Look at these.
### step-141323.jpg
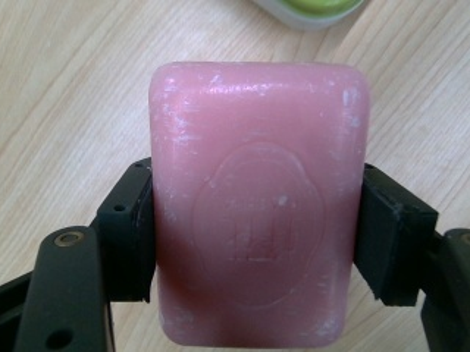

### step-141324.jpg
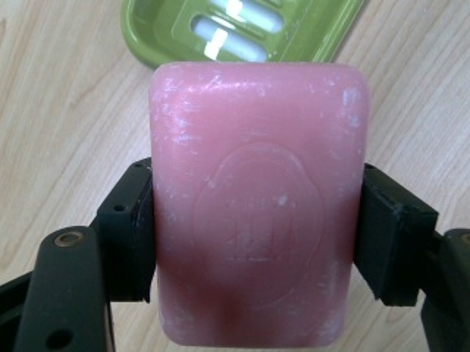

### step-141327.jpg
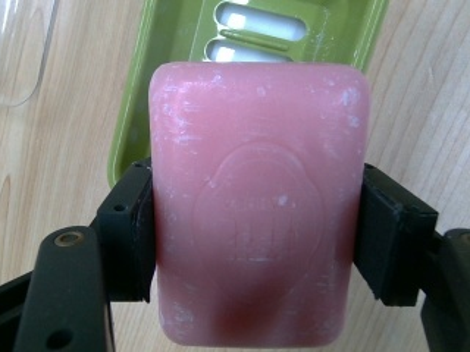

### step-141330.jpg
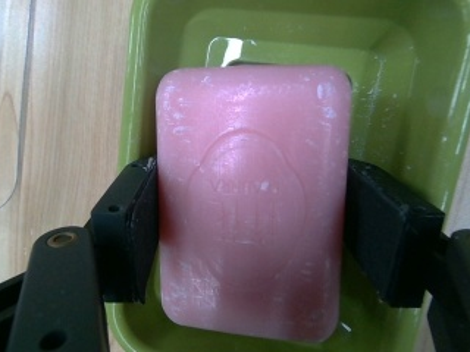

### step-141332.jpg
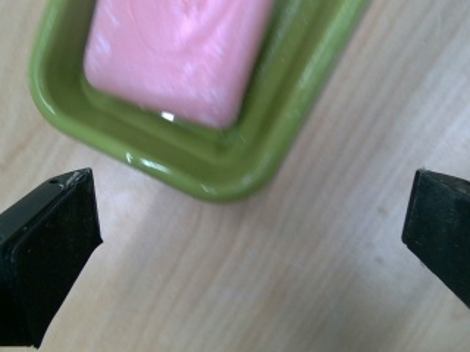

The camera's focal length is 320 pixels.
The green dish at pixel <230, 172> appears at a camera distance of 11.5 cm.
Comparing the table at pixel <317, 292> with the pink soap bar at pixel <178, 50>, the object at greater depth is the table.
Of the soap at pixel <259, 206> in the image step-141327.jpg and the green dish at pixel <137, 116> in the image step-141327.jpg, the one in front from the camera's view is the soap.
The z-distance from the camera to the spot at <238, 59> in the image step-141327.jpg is 15.2 cm.
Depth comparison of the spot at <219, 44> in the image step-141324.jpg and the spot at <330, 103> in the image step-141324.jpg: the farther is the spot at <219, 44> in the image step-141324.jpg.
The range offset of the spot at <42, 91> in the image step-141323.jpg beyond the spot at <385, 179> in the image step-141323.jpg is 7.5 cm.
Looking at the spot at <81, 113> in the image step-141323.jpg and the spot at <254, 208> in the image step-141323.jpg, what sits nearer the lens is the spot at <254, 208> in the image step-141323.jpg.
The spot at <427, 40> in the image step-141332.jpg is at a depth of 13.1 cm.
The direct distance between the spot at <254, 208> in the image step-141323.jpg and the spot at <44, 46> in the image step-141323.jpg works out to 15.4 cm.
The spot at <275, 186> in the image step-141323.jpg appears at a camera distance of 7.9 cm.
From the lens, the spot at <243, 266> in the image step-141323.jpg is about 8.5 cm away.
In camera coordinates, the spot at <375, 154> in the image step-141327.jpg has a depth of 16.1 cm.
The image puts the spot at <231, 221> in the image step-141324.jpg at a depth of 8.2 cm.
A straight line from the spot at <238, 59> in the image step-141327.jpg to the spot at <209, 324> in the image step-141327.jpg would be 11.6 cm long.
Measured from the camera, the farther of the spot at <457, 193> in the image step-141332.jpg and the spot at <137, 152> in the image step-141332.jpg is the spot at <137, 152> in the image step-141332.jpg.
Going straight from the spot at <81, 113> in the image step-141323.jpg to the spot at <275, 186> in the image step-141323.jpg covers 13.3 cm.
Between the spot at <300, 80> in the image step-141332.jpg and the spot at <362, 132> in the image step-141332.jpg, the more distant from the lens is the spot at <362, 132> in the image step-141332.jpg.
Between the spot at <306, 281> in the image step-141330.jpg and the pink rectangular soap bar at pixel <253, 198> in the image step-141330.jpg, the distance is 2.6 cm.
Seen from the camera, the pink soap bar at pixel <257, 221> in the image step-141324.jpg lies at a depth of 8.2 cm.
